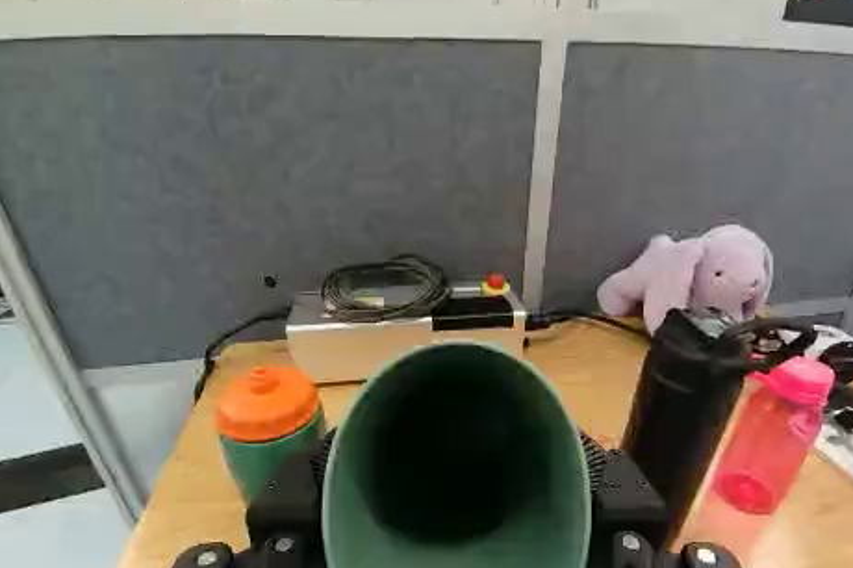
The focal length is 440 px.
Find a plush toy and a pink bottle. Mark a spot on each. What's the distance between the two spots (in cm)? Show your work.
Plush toy: pixel (722, 270), depth ≈ 67.2 cm
Pink bottle: pixel (779, 422), depth ≈ 43.2 cm
Difference across the image ≈ 21.0 cm
Depth difference = 67.2 - 43.2 = 24.0 cm
Distance = √(difference across the image² + depth difference²) = √(21.0² + 24.0²) = 31.9 cm
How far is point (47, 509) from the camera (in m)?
1.343
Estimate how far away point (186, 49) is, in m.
0.606
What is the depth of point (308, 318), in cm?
64.0
